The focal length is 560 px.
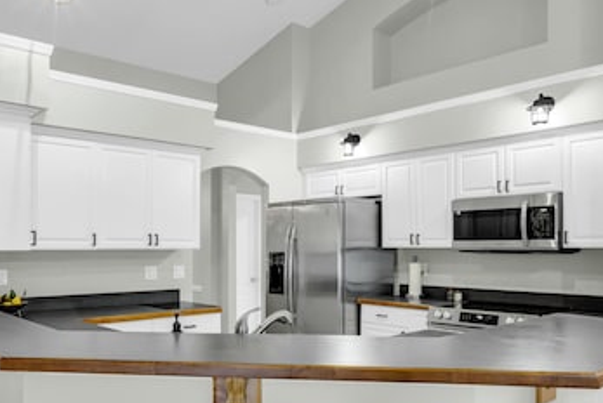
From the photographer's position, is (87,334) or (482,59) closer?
(87,334)

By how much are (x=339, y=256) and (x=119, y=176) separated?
2010 millimetres

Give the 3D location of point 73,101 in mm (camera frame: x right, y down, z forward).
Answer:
(-1622, -710, 3855)

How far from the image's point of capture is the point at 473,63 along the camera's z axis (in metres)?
4.84

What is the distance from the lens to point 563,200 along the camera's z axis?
13.8ft

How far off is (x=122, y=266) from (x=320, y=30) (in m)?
3.19

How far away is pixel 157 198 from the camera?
14.4 ft

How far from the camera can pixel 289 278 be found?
5.29 m

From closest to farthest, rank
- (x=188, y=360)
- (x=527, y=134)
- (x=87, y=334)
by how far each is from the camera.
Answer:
1. (x=188, y=360)
2. (x=87, y=334)
3. (x=527, y=134)

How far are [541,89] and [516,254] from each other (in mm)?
1249

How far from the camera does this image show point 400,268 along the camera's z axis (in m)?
5.39

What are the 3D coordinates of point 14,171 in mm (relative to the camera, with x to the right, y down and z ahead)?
(-1806, -195, 3333)

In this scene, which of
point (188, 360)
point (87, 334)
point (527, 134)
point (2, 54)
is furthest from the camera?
point (527, 134)

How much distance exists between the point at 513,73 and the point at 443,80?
22.5 inches

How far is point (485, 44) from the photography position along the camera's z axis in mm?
5024

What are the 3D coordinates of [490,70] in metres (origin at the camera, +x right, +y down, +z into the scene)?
(1.44, -1.01, 4.73)

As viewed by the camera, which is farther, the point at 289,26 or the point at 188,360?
the point at 289,26

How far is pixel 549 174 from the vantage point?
14.1 ft

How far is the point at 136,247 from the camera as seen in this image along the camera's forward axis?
4.24 meters

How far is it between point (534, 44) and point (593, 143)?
42.0 inches

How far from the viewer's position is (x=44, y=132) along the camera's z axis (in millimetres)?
3729

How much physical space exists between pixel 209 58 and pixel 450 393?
15.8 ft

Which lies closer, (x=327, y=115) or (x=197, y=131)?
(x=197, y=131)
